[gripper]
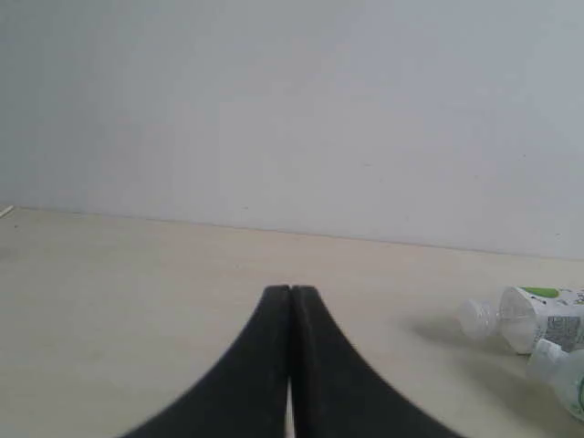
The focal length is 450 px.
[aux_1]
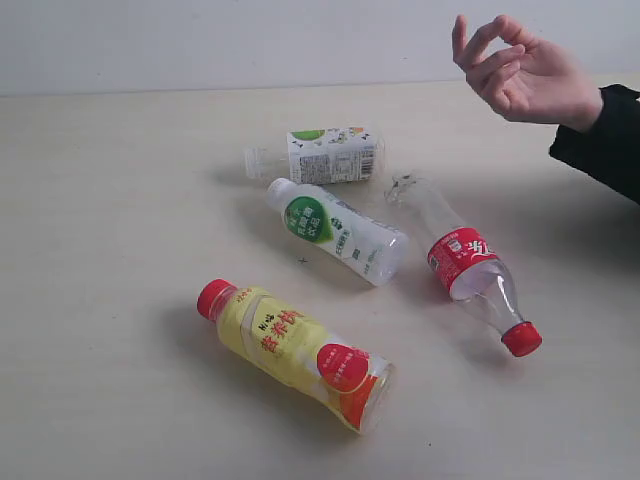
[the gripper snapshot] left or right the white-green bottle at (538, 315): Right
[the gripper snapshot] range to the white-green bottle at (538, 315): 469 mm
